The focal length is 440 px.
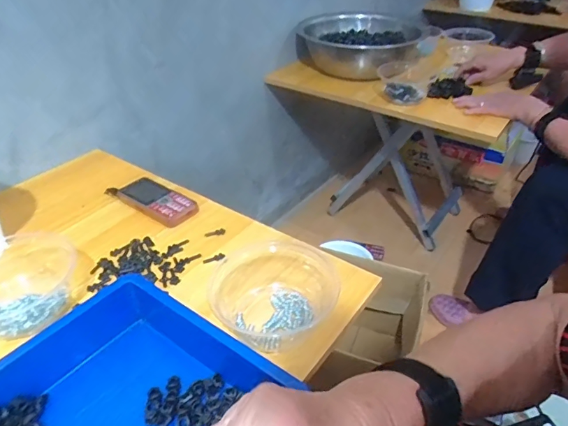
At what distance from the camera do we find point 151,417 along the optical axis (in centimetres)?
39.8

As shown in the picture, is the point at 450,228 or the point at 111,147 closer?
the point at 111,147

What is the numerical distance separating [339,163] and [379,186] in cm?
22.6

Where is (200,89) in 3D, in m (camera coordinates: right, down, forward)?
(-0.192, -0.285, 1.023)

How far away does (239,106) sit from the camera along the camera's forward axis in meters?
1.15

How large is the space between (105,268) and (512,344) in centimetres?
47.7

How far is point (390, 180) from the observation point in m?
1.70

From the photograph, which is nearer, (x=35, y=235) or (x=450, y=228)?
(x=35, y=235)

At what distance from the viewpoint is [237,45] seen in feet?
3.44

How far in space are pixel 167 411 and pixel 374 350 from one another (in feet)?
2.61

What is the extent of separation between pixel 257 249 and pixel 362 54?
70.1 centimetres

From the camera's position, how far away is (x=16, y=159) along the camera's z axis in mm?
751

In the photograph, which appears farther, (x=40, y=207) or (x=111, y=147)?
(x=111, y=147)

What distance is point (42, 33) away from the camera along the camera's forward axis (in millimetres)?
689

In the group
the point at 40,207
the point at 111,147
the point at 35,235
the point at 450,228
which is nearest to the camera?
the point at 35,235

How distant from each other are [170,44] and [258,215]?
0.61m

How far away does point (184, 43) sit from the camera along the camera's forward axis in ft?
3.06

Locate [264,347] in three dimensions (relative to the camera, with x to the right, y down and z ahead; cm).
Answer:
(-2.1, 14.6, 47.4)

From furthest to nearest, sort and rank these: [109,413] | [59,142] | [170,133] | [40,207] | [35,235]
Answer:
[170,133] > [59,142] > [40,207] > [35,235] > [109,413]

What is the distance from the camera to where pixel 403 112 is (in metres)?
0.99

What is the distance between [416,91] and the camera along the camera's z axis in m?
0.99

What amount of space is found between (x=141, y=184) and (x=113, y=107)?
0.733ft

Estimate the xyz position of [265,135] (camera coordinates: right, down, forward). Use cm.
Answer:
(-5.5, -22.8, 129.4)
